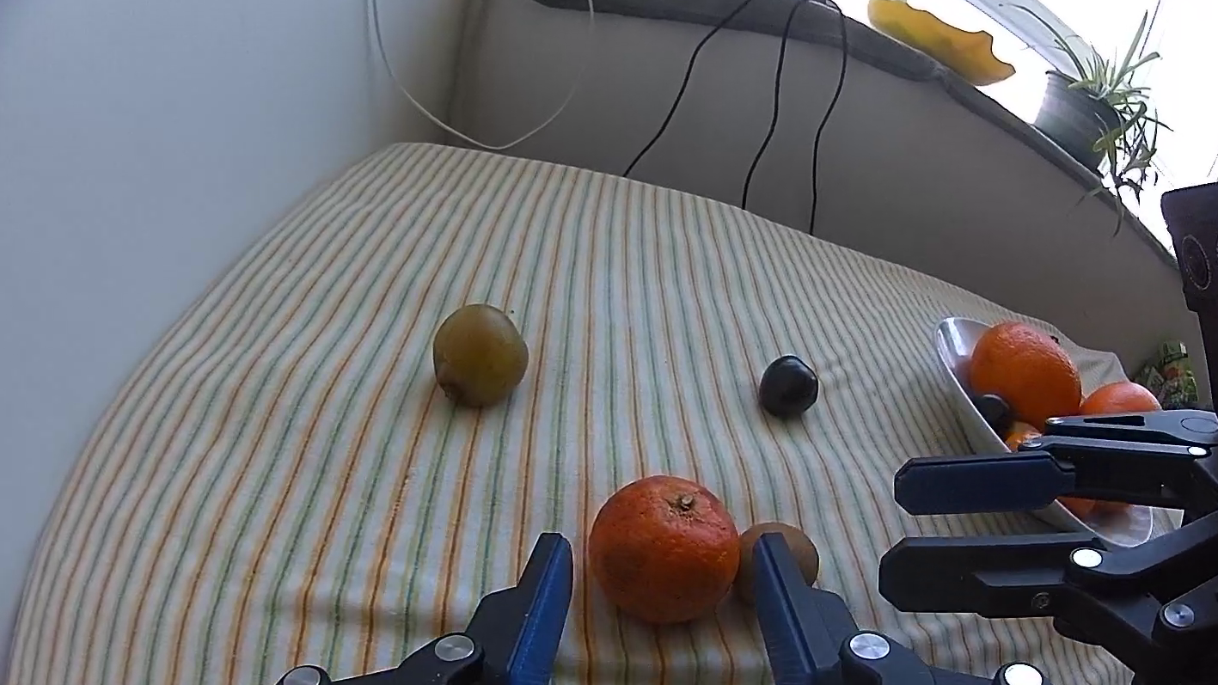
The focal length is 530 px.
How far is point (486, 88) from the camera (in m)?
0.43
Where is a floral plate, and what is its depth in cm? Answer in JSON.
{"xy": [961, 347], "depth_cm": 27.7}
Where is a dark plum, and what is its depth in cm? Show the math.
Pixel: (789, 386)
Edge pixels: (764, 411), (809, 366)
Span in pixels = sqrt((809 - 764)**2 + (411 - 366)**2) = 64 px
Actual span ~ 2.7 cm
Depth = focal length * actual span / span in pixels = 530 * 2.7 / 64 = 22.4 cm
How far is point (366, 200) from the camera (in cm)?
25.3
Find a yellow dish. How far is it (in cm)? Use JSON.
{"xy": [939, 33], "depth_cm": 40.1}
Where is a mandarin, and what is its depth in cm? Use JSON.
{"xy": [664, 559], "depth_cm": 12.0}
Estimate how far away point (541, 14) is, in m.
0.38
